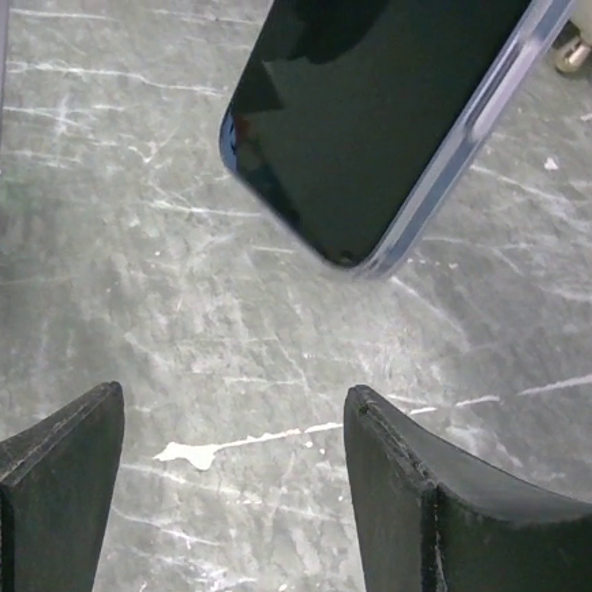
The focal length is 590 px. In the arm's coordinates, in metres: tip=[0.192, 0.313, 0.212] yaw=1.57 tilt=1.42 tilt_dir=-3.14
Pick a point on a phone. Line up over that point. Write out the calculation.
Phone: at (379, 82)
Going straight down, the gripper lands at: (250, 554)
Offset right in the picture ≈ 0.032 m
Offset up in the picture ≈ 0.049 m
Picture right, in the arm's axes = (cos(yaw), sin(yaw)) = (cos(1.57), sin(1.57)) = (0.001, 1.000)
Picture up, in the arm's axes = (-sin(yaw), cos(yaw)) = (-1.000, 0.001)
Move = offset right · picture right + offset up · picture up = 0.032 · (0.001, 1.000) + 0.049 · (-1.000, 0.001) = (-0.049, 0.032) m
Goal = tip + move = (0.192, 0.313) + (-0.049, 0.032) = (0.143, 0.345) m
Distance to move = √((-0.049)² + 0.032²) = 0.059 m
Lined up before the move (within 0.02 m)? 0.059 ≥ 0.02, so no
